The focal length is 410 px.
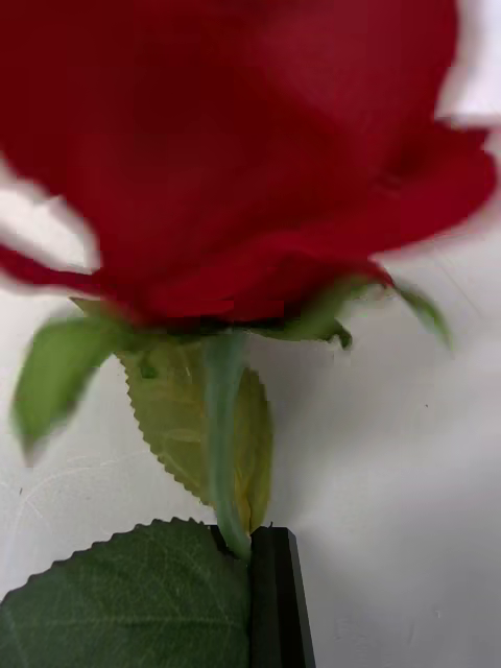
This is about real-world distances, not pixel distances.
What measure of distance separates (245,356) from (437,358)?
60 millimetres

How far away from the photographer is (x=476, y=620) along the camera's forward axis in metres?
0.108

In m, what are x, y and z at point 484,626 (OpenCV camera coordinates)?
(0.063, 0.078, 0.108)

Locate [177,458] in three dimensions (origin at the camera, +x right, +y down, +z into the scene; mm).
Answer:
(-19, 33, 109)

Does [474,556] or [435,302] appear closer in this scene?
[474,556]

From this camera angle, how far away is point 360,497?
0.116 m

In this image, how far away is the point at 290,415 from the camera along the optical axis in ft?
0.399

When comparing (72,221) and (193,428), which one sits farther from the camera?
(72,221)

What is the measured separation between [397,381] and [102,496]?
92 millimetres

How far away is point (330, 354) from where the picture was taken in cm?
12.7

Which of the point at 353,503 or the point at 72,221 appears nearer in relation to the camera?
the point at 353,503

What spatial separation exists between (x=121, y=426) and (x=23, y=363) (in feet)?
0.117

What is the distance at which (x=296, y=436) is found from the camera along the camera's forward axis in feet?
0.393

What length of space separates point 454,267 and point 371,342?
0.133ft

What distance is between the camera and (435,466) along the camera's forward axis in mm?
119

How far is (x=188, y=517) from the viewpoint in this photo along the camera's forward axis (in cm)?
10.9

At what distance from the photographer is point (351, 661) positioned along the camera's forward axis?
0.104 metres

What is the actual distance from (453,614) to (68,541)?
105 mm

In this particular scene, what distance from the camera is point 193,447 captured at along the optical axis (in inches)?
4.28

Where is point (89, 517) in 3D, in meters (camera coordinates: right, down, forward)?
(-0.044, 0.051, 0.112)

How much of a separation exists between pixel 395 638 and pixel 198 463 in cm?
6.9
